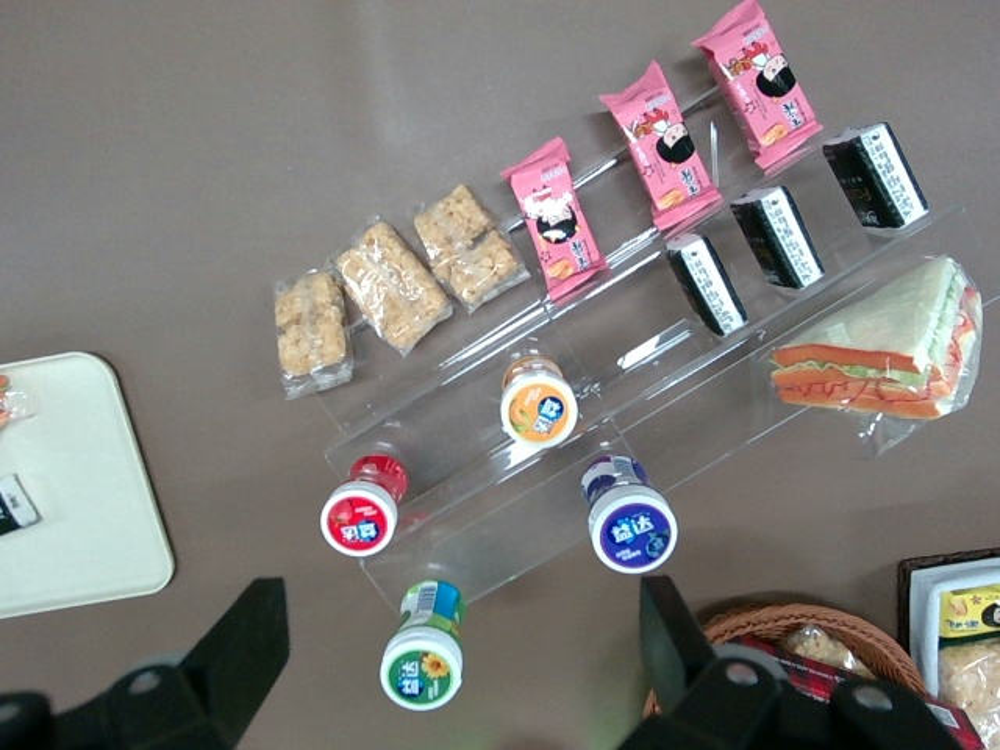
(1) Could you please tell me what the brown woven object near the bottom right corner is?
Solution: It is a wicker basket with some packaged items in it.
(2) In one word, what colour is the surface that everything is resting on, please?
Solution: Grey
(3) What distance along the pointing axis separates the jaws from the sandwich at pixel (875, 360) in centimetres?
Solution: That'd be 21.1 cm.
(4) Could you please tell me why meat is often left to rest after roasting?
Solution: Resting lets the juices settle back through the meat, so it stays moister when it is sliced.
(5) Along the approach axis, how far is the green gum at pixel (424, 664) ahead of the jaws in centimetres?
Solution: Something like 22.7 cm.
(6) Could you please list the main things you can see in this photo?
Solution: I can see pink snack packets, clear-wrapped crispy snack blocks, small black packages, four white-capped bottles, a wrapped sandwich, a clear tiered stand, a pale tray and part of a wicker basket.
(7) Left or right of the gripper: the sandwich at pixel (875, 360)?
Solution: right
